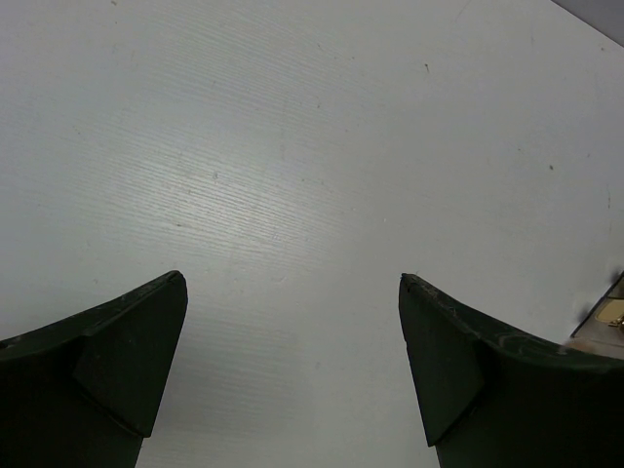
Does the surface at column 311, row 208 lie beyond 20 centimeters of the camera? Yes
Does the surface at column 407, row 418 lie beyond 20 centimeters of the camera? Yes
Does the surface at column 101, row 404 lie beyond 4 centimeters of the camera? Yes
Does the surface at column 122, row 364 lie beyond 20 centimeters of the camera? No
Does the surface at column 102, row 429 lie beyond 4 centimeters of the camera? Yes
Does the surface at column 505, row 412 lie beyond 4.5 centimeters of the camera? Yes
